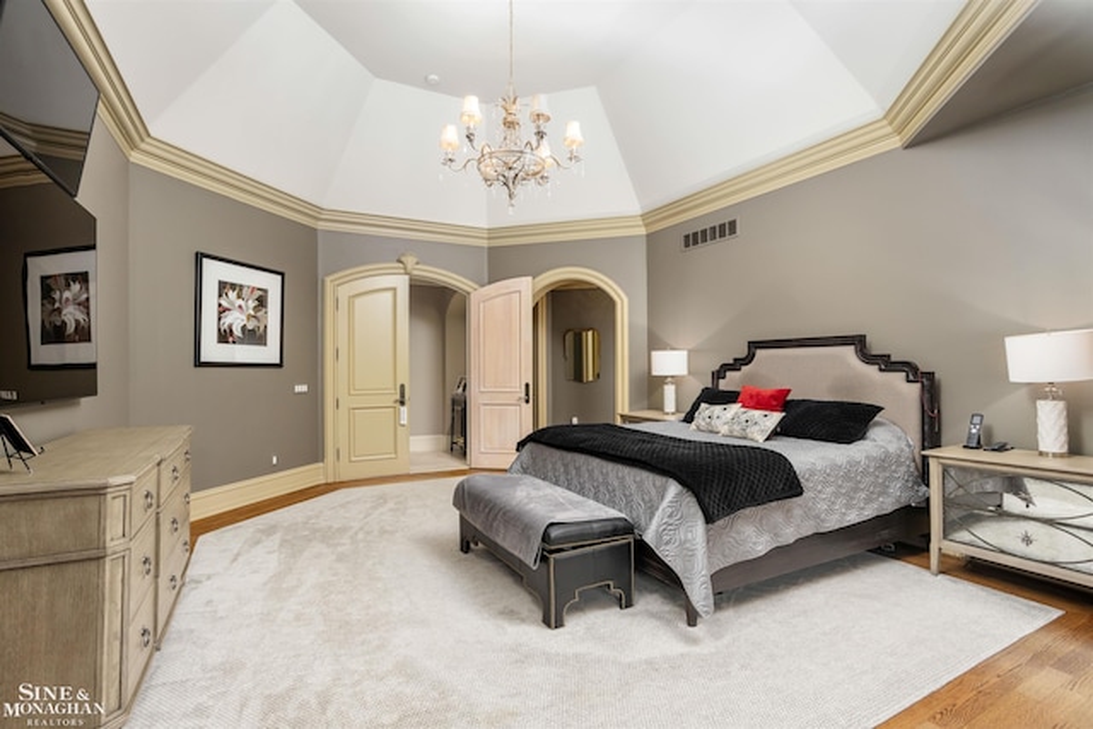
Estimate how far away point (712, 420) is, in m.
4.21
